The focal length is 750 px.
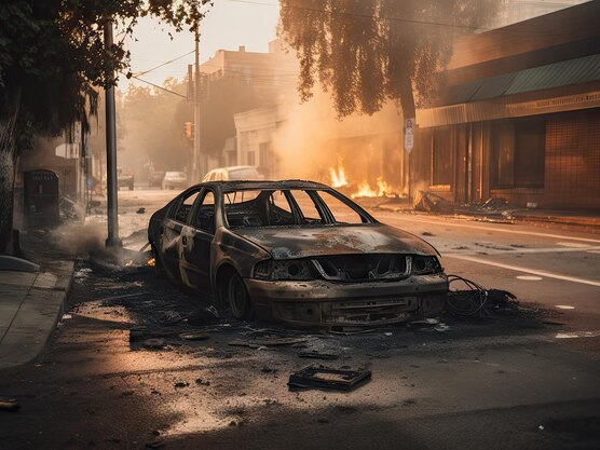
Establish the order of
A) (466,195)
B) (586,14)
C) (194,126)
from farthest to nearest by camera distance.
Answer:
(194,126) > (466,195) > (586,14)

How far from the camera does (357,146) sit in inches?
1619

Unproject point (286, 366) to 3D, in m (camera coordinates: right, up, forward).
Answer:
(-0.10, -1.07, 5.63)

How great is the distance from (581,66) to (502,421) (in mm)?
20830

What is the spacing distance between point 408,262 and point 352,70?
2402 cm

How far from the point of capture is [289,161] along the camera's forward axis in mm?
51590

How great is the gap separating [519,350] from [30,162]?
76.2ft

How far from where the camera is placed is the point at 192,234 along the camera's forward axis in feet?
26.8

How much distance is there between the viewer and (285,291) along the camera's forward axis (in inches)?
251

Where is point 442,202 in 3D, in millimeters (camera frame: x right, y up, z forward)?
(4970, 788, 26005)

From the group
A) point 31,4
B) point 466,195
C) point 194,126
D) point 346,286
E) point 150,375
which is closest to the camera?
point 150,375

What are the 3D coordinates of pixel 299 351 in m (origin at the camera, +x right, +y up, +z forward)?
(0.00, -1.04, 6.11)

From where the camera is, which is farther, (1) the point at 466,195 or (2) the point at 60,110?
(1) the point at 466,195

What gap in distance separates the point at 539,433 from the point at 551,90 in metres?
21.0

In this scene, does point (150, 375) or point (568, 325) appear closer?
point (150, 375)

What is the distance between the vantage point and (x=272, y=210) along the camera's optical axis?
8.85 metres

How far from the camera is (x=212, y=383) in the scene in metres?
5.17

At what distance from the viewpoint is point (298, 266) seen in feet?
21.6

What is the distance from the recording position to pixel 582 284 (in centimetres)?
966

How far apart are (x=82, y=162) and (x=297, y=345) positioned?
2586cm

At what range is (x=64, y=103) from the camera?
1295 cm

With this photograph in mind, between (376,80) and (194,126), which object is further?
(194,126)

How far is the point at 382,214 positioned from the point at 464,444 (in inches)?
855
